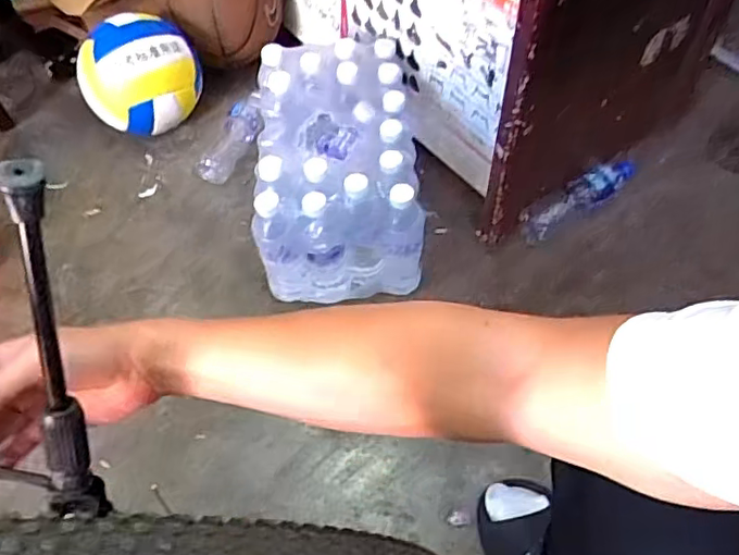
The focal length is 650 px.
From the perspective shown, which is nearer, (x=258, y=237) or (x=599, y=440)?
(x=599, y=440)

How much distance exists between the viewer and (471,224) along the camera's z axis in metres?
1.123

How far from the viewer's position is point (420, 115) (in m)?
1.136

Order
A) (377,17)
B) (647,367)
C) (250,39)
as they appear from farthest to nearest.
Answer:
(250,39), (377,17), (647,367)

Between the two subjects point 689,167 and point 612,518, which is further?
point 689,167

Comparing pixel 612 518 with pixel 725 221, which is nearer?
pixel 612 518

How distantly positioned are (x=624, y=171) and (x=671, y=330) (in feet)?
2.768

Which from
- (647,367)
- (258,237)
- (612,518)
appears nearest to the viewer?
(647,367)

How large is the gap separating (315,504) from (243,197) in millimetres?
540

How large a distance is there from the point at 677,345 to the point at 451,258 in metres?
0.769

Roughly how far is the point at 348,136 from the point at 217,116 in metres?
0.434

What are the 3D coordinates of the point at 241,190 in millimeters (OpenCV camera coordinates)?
(-226, -153, 1150)

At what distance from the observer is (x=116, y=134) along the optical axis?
1219 millimetres

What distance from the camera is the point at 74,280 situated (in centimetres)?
107.5

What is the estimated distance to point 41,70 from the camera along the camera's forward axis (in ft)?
4.523

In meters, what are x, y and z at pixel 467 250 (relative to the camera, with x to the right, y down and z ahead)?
(0.165, -0.045, 1.090)

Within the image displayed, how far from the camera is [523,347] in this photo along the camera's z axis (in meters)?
0.379

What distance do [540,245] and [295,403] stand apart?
70.0 cm

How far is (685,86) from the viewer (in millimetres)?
1096

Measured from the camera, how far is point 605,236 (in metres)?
1.061

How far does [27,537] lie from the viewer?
236 mm

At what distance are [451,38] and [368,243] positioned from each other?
0.318m

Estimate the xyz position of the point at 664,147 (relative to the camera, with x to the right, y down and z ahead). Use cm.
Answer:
(55.0, -24.2, 121.3)
